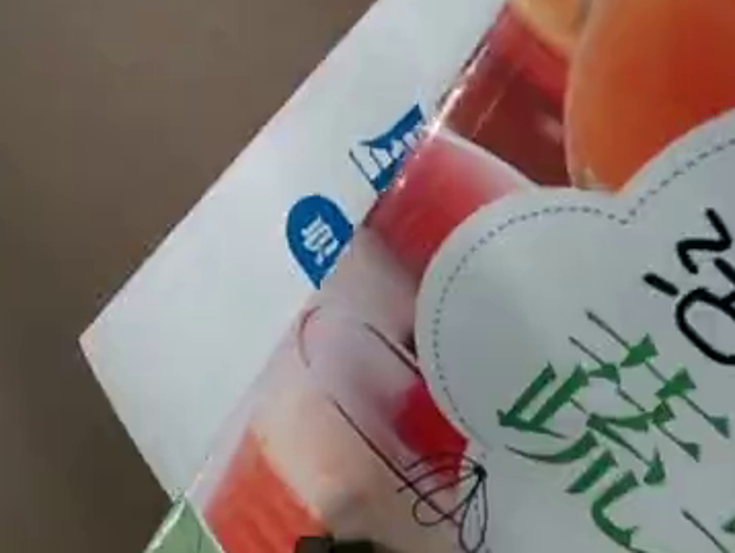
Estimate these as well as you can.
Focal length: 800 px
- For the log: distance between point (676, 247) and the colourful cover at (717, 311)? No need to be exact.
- 1 centimeter
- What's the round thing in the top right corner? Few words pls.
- Printed orange, fruit-like shape
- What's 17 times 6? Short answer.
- It's 102
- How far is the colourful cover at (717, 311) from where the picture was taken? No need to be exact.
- 11 centimeters
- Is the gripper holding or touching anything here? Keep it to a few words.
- Can't tell, gripper not clearly visible
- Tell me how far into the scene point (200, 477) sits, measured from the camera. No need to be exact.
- 17 centimeters
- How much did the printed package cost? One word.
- Unknown
